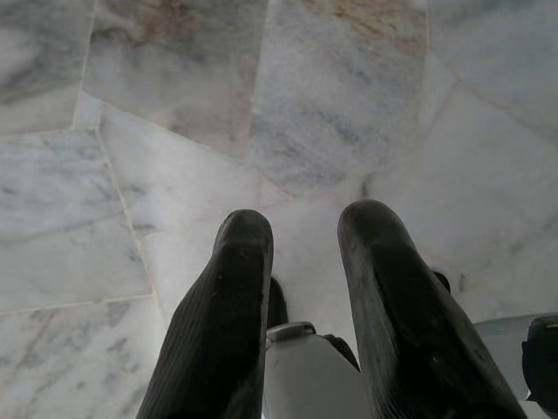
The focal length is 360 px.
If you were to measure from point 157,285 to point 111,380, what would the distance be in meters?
0.188

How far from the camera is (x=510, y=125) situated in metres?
0.683

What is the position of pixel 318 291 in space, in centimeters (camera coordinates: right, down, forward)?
(6.6, 15.0, 64.8)

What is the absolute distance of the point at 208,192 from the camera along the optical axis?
639 millimetres

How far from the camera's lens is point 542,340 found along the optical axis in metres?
0.322

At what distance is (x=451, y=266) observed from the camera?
0.668 metres

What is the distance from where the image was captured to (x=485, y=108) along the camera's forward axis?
0.680 m

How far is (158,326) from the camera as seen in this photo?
63.2 centimetres

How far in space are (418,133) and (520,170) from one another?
21.5 centimetres

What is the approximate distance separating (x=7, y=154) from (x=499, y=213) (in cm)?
91.1

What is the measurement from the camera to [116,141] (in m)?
0.633

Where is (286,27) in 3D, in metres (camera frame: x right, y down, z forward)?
(0.007, -0.339, 0.656)

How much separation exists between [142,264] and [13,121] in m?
0.341

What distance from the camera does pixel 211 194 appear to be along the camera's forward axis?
2.097 ft

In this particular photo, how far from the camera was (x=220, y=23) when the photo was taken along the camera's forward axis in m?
0.647

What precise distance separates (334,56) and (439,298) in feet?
2.200

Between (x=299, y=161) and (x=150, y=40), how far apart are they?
349 mm

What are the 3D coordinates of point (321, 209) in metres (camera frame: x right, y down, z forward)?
(0.071, 0.000, 0.651)
